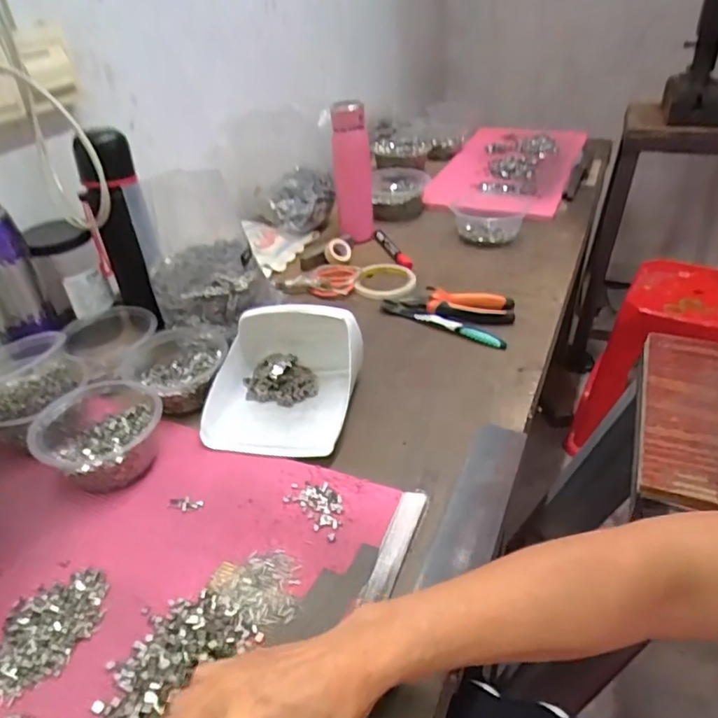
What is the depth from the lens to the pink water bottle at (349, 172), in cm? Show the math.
Opposite edges: (348, 100), (360, 243)
Real span parallel to the image plane: about 25.0 cm
Apparent span = sqrt((360 - 348)^2 + (243 - 100)^2) = 144 px
Focal length: about 560 px
Distance = focal length * real span / apparent span = 560 * 25.0 / 144 = 97.2 cm
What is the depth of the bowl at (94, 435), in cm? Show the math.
Opposite edges: (26, 437), (157, 437)
Real span parallel to the image plane: about 12.8 cm
Apparent span = 157 - 26 = 131 px
Distance = focal length * real span / apparent span = 560 * 12.8 / 131 = 54.7 cm
